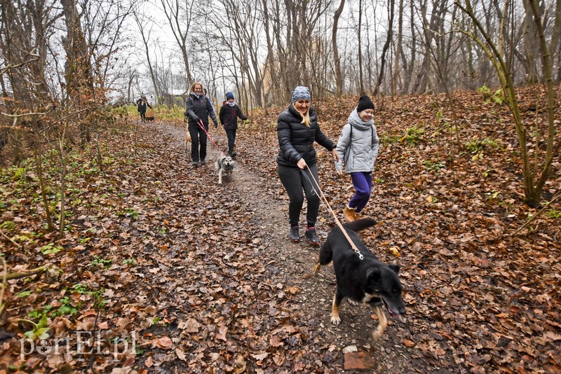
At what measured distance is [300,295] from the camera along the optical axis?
392 cm

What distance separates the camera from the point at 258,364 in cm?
300

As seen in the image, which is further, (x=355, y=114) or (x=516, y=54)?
(x=516, y=54)

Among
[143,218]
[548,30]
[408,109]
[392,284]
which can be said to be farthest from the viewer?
[548,30]

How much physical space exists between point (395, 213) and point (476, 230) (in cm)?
148

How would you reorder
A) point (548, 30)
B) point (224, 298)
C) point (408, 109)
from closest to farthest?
point (224, 298) < point (408, 109) < point (548, 30)

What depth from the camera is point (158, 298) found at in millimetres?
3805

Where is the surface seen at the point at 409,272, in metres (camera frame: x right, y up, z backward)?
(2.07, -1.36, -4.24)

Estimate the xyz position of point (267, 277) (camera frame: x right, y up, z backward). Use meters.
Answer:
(-0.21, -1.49, -4.34)

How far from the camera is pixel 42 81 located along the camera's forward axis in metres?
5.41

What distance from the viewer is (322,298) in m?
3.82

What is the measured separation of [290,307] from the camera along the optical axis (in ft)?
12.2

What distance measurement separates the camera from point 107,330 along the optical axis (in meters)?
3.14

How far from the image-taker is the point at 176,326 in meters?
3.43

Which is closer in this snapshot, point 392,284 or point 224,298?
point 392,284

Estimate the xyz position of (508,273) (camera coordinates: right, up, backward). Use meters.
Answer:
(3.30, -1.25, -3.83)

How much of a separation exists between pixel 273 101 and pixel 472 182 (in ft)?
72.4

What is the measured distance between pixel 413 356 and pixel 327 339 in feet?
3.14

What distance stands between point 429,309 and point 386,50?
1173 centimetres

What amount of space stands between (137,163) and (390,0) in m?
12.7

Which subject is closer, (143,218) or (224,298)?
(224,298)

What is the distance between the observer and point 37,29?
293 inches

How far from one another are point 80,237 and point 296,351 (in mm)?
4134
